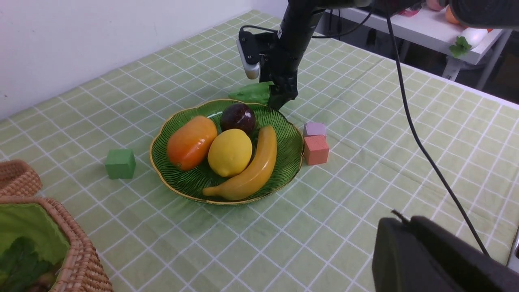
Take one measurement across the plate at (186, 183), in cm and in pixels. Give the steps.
Actual size ≈ 23.7 cm
Opposite edges: (152, 141), (301, 163)
Size in pixels = √((301 - 152)² + (163 - 141)²) = 151 px
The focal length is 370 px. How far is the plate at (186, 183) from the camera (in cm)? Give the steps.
Depth = focal length · actual size / size in pixels = 370 · 23.7 / 151 = 58.1 cm
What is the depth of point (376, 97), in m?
0.749
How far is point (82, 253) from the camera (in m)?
0.351
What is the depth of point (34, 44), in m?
0.665
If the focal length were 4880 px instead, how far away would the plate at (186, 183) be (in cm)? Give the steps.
Depth = focal length · actual size / size in pixels = 4880 · 23.7 / 151 = 765.9 cm
